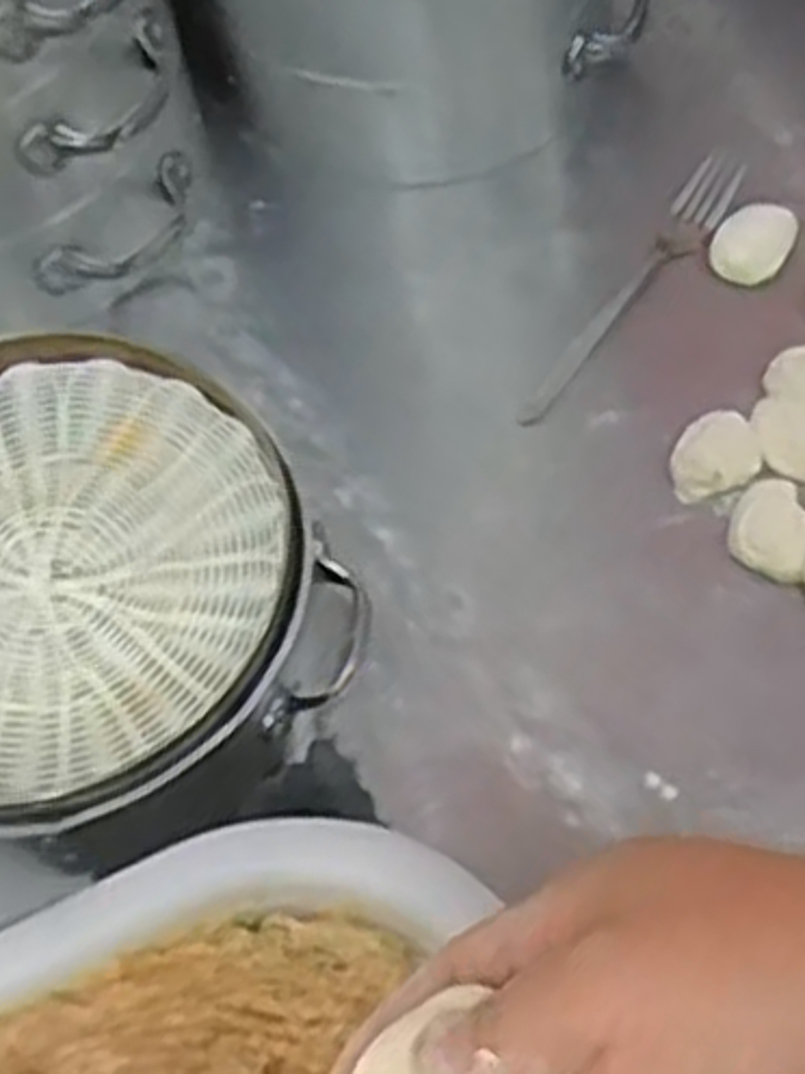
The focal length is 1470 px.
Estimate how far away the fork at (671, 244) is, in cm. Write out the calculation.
Opposite edges: (729, 153), (532, 426)
Actual size ≈ 14.8 cm
Size in pixels = √((729 − 532)² + (426 − 153)²) = 337 px
Depth = focal length × actual size ÷ size in pixels = 1470 × 14.8 ÷ 337 = 64.6 cm
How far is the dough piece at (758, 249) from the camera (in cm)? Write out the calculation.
Opposite edges: (708, 244), (795, 244)
Actual size ≈ 3.9 cm
Size in pixels = 795 − 708 = 87 px
Depth = focal length × actual size ÷ size in pixels = 1470 × 3.9 ÷ 87 = 65.9 cm
